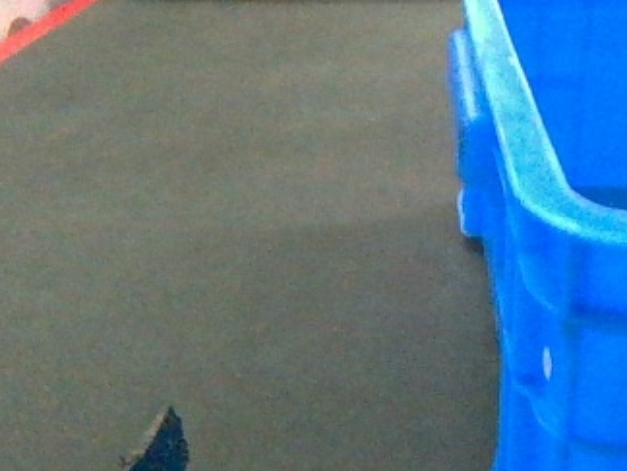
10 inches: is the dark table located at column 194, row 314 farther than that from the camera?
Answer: yes
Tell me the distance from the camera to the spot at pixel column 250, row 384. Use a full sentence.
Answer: From where the picture was taken, the spot at pixel column 250, row 384 is about 15.8 inches away.
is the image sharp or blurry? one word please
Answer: blurry
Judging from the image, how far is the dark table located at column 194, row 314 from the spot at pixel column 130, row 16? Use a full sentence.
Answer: The segment joining the dark table located at column 194, row 314 and the spot at pixel column 130, row 16 has a length of 27.7 inches.
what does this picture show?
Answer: a blurry close-up of a dark grey-brown surface with part of a bright blue plastic bin on the right, a bit of red edging at the top left and a small dark tip at the bottom.
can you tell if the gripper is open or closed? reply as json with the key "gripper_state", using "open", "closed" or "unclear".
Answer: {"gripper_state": "unclear"}
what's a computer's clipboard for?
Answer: it temporarily holds whatever you copy or cut so you can paste it somewhere else.
